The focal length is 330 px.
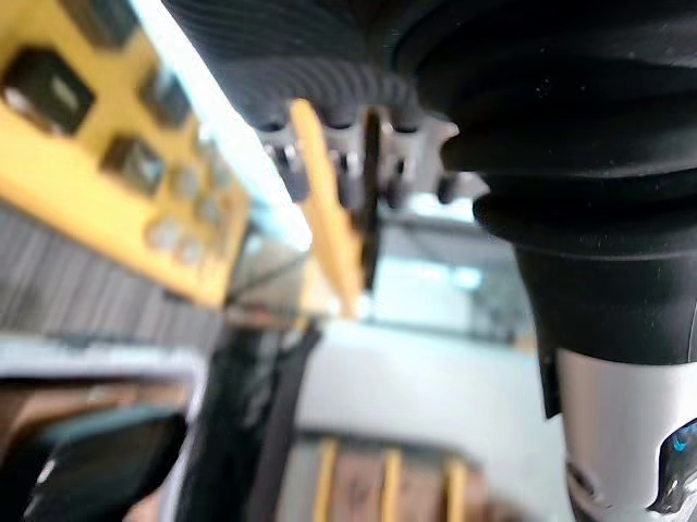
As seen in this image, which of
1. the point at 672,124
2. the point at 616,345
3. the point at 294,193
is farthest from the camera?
the point at 294,193

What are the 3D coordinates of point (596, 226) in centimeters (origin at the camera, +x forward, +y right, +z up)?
(5.8, 4.2, 0.8)

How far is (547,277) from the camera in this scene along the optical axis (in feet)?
0.239

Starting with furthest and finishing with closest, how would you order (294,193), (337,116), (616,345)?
(294,193) → (337,116) → (616,345)

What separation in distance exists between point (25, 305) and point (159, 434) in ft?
2.005

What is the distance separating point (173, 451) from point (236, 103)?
1.765 ft

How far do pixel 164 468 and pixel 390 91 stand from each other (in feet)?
1.851

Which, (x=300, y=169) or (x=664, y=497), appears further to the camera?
(x=300, y=169)

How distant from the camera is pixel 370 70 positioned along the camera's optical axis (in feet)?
0.261

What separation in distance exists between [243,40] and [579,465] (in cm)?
14.3

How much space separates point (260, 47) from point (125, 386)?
1.672ft

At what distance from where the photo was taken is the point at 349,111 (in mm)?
103

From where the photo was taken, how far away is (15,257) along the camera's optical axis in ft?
2.367

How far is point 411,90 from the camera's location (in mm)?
86

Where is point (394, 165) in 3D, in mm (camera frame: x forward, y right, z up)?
(142, 16, 46)

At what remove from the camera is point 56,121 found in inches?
20.04

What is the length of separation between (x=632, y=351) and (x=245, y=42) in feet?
0.350

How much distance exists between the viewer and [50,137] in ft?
1.767

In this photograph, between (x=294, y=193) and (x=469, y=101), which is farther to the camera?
(x=294, y=193)

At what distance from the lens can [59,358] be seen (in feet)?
1.092

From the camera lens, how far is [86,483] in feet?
1.059

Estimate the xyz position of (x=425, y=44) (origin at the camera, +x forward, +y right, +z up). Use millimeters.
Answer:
(60, 12, 42)

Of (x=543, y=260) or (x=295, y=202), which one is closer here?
(x=543, y=260)
